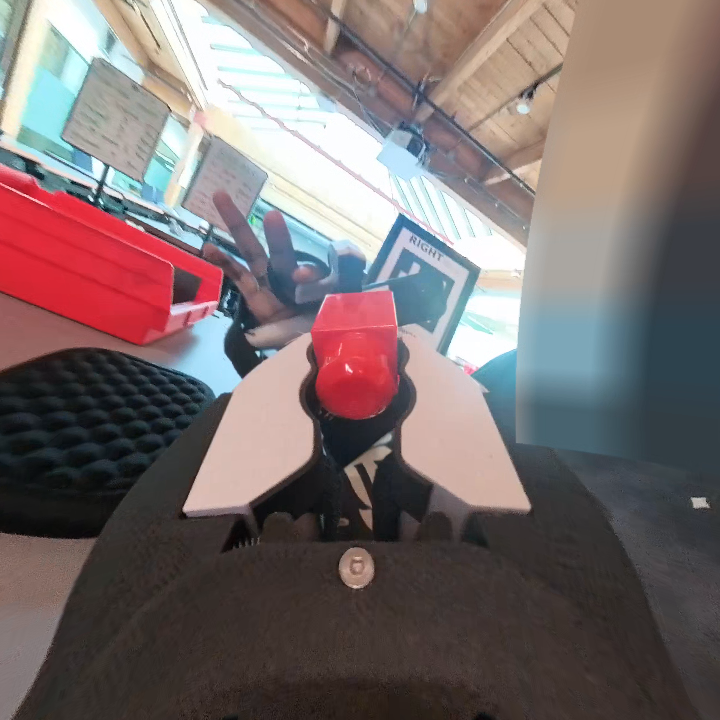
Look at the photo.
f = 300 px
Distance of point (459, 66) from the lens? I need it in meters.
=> Roughly 2.769 m.
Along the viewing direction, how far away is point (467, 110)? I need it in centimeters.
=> Roughly 348.5 cm.
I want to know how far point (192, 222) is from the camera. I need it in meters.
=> Roughly 3.636 m.
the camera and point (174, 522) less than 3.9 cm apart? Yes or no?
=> No.
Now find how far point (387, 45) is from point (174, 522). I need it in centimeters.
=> Roughly 458.8 cm.
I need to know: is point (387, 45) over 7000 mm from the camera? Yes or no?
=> No.
